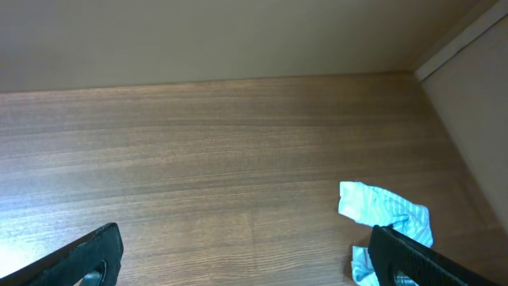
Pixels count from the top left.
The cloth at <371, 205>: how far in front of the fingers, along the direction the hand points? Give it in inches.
12.2 inches forward.
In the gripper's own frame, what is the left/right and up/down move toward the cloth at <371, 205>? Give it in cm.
It's 21.7 centimeters to the right and 22.9 centimeters down in the gripper's frame.
